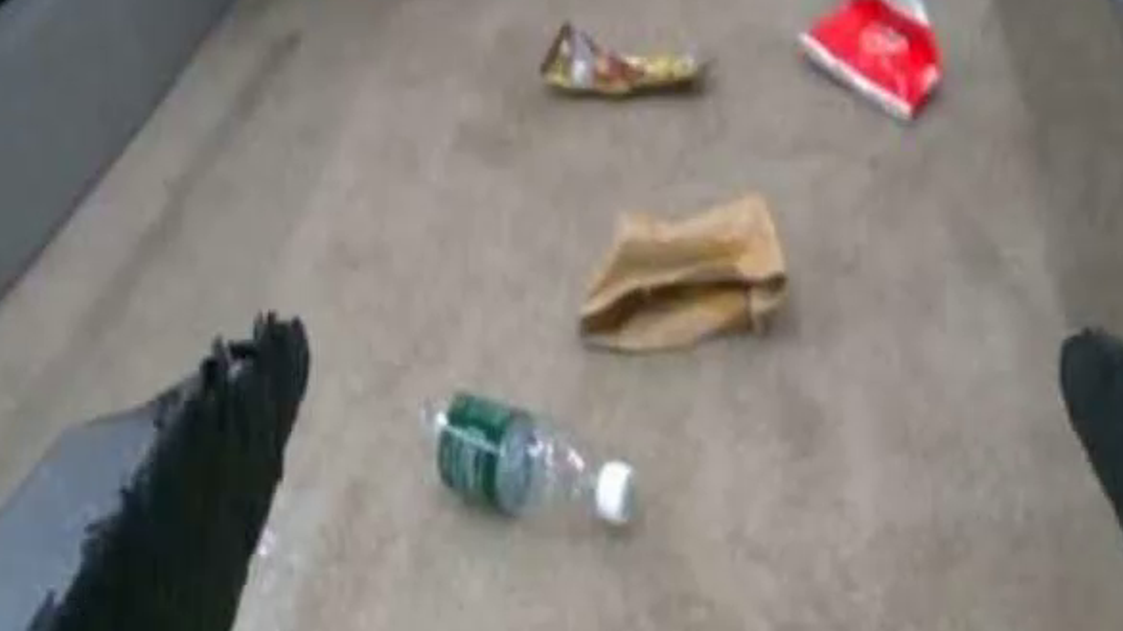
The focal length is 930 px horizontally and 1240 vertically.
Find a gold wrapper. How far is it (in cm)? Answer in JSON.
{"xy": [619, 66], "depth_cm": 111.9}
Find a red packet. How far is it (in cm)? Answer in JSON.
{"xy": [876, 50], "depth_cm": 99.5}
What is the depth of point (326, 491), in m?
0.77
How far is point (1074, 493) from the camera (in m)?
0.64
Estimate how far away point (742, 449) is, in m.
0.72
